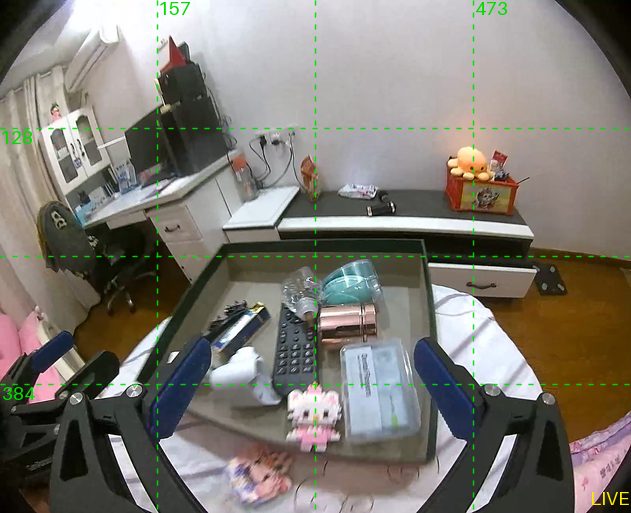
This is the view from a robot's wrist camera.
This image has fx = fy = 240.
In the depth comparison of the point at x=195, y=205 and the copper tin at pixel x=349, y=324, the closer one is the copper tin at pixel x=349, y=324.
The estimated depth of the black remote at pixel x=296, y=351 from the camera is 0.23 m.
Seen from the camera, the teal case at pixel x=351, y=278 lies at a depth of 0.25 m.
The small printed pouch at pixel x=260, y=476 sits 0.14 m from the camera.
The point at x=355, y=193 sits 1.16 m from the camera.
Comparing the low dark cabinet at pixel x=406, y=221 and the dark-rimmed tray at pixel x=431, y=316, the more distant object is the low dark cabinet.
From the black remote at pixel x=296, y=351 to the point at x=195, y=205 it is 0.98 m.
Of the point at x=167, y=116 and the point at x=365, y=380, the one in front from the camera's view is the point at x=365, y=380.
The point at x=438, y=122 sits 0.86 m from the camera.
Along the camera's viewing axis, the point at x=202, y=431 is 0.19 m out.
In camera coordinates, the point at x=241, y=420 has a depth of 0.20 m.
